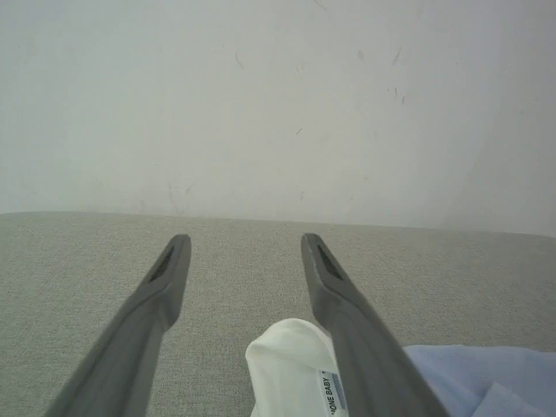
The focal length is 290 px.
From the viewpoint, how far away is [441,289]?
13.46 inches

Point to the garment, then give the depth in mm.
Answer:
[524,377], 227 mm

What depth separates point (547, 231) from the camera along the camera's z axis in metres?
0.750

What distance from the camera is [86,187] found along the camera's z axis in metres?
0.562

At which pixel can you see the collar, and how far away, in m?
(286, 359), 0.205 m

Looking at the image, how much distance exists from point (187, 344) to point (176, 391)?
0.122ft

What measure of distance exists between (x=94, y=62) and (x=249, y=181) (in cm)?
34.6

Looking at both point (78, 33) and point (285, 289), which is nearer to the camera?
point (285, 289)

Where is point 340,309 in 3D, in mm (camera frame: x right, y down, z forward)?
(16, 25, 74)

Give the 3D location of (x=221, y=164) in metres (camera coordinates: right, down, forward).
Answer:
(-0.114, -0.089, 0.567)

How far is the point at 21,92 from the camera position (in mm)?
455

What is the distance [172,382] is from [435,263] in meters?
0.349

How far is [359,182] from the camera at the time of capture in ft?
2.027

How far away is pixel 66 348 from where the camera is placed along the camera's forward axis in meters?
0.211

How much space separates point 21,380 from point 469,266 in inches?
19.49

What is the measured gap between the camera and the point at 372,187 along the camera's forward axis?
24.69 inches

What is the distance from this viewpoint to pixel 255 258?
0.359 m

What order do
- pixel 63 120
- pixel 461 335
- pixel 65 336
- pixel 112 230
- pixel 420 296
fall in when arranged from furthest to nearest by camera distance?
pixel 63 120 → pixel 112 230 → pixel 420 296 → pixel 461 335 → pixel 65 336

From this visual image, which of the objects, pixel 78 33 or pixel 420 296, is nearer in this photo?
pixel 420 296
